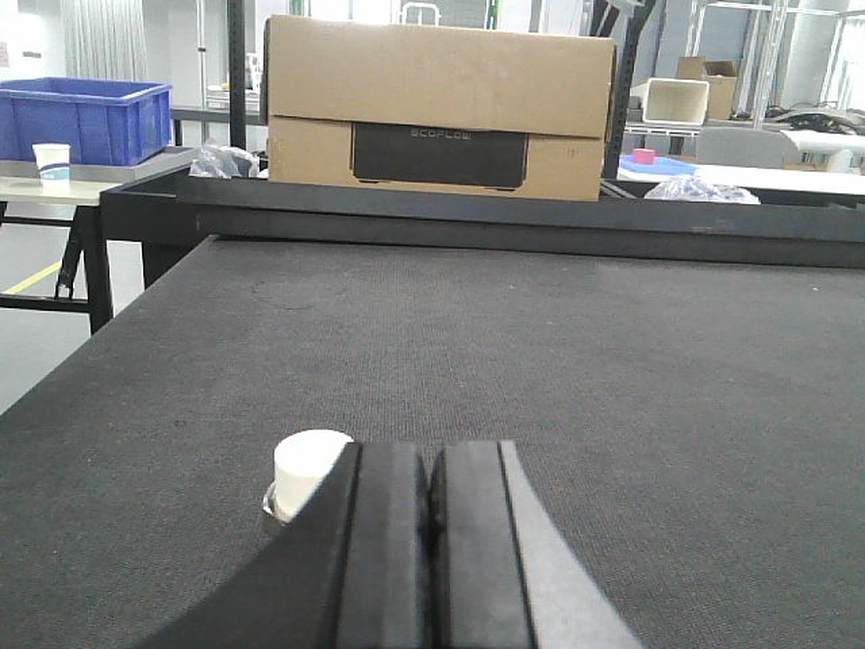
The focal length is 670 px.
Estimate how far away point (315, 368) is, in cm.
53.3
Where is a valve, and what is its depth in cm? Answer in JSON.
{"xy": [312, 467], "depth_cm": 30.9}
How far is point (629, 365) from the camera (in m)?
0.575
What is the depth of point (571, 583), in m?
0.074
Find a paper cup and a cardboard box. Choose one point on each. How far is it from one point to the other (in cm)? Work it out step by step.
Paper cup: at (53, 158), depth ≈ 124.0 cm
Cardboard box: at (435, 81), depth ≈ 85.1 cm
Difference in the image plane ≈ 69.5 cm
Depth difference = 124.0 - 85.1 = 38.9 cm
Total distance = √(difference in the image plane² + depth difference²) = √(69.5² + 38.9²) = 79.6 cm
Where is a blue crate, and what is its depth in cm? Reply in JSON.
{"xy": [85, 114], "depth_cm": 127.4}
